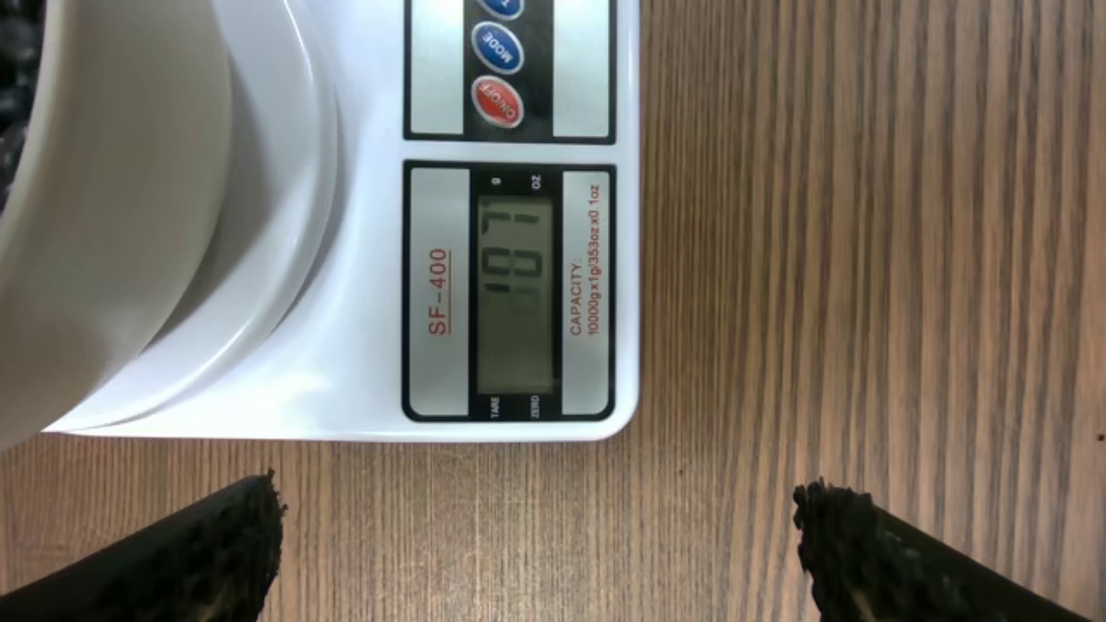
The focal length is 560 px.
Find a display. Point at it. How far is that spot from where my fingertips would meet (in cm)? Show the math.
Where the fingertips would meet: pixel (549, 510), depth ~ 9.5 cm
Display: pixel (512, 216), depth ~ 14.7 cm
Ahead = object depth - fingertip depth = 14.7 - 9.5 = 5.2 cm
Right of the fingertips ~ -1.0 cm
Down from the fingertips ~ -5.9 cm
Distance = sqrt(ahead**2 + right**2 + down**2) = sqrt(5.2**2 + (-1.0)**2 + (-5.9)**2) = 7.9 cm
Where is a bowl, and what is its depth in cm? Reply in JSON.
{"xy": [109, 215], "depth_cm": 7.3}
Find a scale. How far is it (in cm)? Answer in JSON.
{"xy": [408, 310], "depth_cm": 14.6}
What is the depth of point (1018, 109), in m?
0.159
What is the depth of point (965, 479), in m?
0.161
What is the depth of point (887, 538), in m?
0.076
